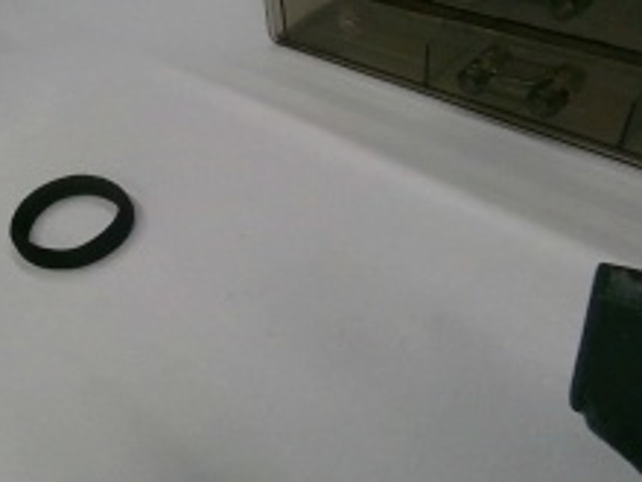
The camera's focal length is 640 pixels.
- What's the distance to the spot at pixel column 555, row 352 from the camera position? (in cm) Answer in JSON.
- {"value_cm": 17.9}
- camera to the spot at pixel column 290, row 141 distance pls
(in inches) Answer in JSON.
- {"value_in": 9.8}
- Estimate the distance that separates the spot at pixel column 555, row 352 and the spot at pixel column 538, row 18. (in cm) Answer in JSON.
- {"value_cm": 10.4}
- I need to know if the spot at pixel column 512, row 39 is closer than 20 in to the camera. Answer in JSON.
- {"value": true}
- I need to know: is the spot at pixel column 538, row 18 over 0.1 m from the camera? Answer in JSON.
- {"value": true}
